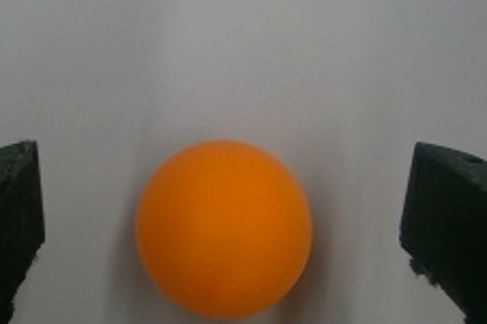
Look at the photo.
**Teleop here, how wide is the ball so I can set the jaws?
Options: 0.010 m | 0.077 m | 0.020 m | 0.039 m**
0.039 m

